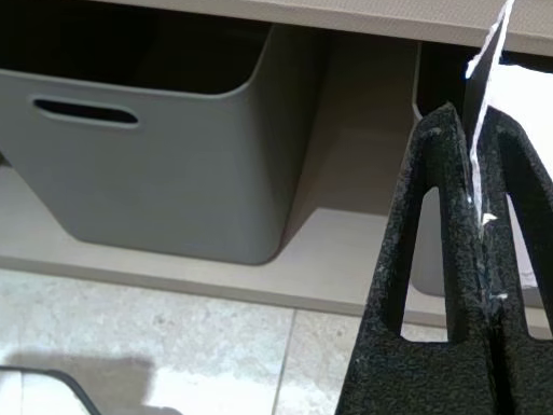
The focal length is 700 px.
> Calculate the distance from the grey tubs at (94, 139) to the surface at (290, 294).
Estimated: 27.5 centimeters.
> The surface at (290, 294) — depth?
Looks like 76.9 centimeters.
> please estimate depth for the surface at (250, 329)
The camera is 78.8 centimeters from the surface at (250, 329).
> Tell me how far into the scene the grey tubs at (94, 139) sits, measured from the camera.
Close to 60.6 centimeters.
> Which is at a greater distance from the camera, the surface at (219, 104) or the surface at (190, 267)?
The more distant is the surface at (190, 267).
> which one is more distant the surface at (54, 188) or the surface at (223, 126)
It would be the surface at (54, 188).
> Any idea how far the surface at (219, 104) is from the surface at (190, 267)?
Looks like 31.1 centimeters.
